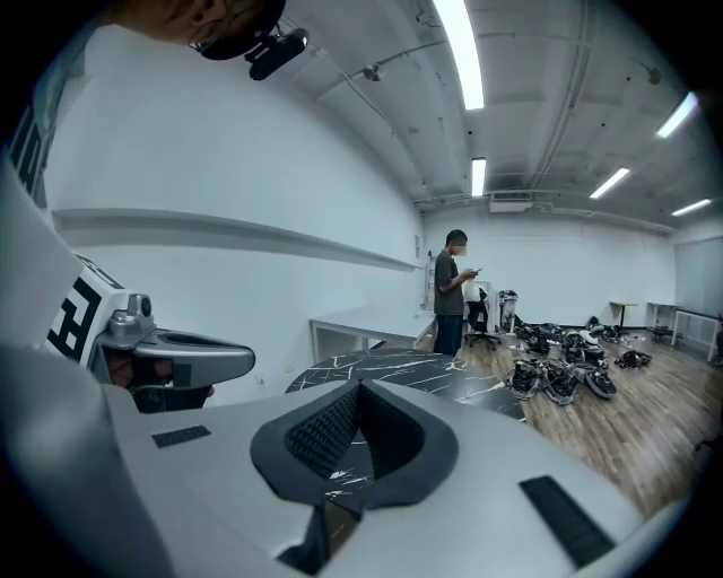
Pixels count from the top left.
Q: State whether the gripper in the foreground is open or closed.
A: The gripper appears open, with a gap between its dark textured fingers.
Q: Which one is deeper in the image, the black marbled bench at [391, 371] or the person at [452, 287]?
A: the person
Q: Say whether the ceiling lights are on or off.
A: Switched on
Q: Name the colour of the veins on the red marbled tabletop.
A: The marbled tabletop is black rather than red, and its veins are white.
